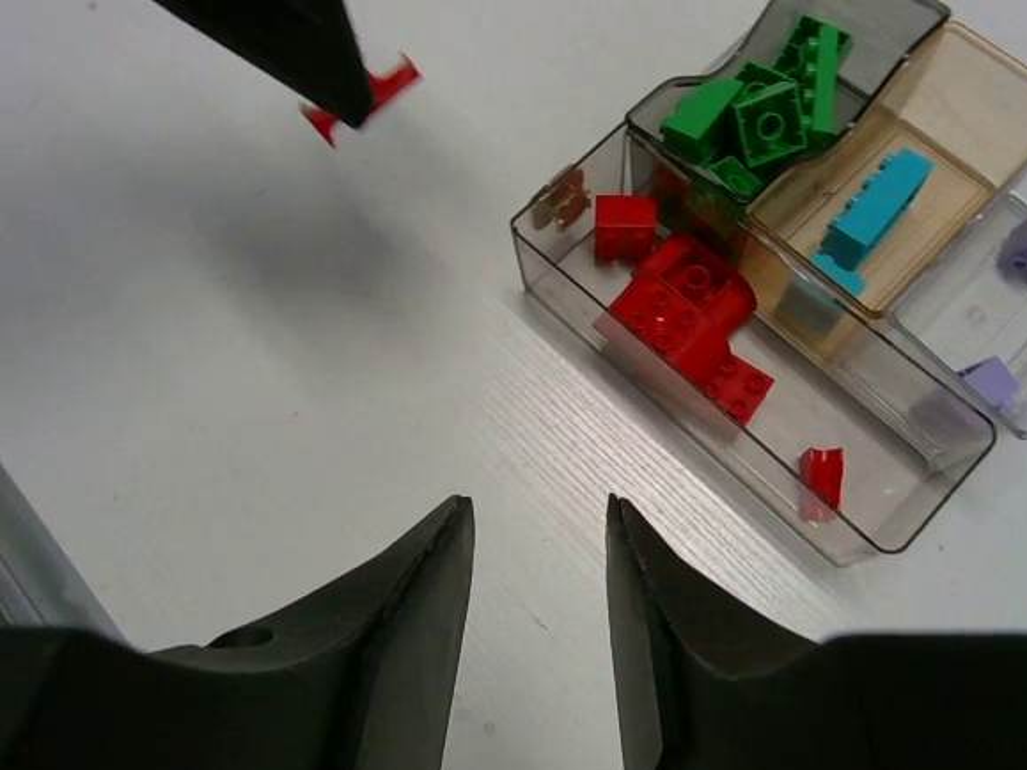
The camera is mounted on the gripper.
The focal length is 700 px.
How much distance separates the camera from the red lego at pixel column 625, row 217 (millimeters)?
Roughly 358mm.
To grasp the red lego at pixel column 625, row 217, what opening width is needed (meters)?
Maybe 0.030m.
